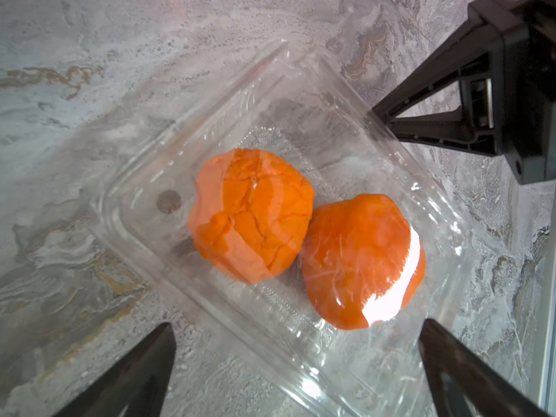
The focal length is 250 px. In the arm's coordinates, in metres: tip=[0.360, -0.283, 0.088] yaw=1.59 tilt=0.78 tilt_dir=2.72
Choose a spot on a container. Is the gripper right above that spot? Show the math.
Container: at (287, 108)
Where the gripper would land: (252, 297)
Offset right in the picture ≈ 0.025 m
Offset up in the picture ≈ 0.134 m
Picture right, in the arm's axes = (cos(yaw), sin(yaw)) = (cos(1.59), sin(1.59)) = (-0.019, 1.000)
Picture up, in the arm's axes = (-sin(yaw), cos(yaw)) = (-1.000, -0.019)
Move = offset right × picture right + offset up × picture up = 0.025 × (-0.019, 1.000) + 0.134 × (-1.000, -0.019) = (-0.134, 0.022) m
Target = tip + move = (0.360, -0.283) + (-0.134, 0.022) = (0.226, -0.261) m
Distance to move = √((-0.134)² + 0.022²) = 0.136 m
Lined up (within 0.02 m)? 0.136 ≥ 0.02, so no
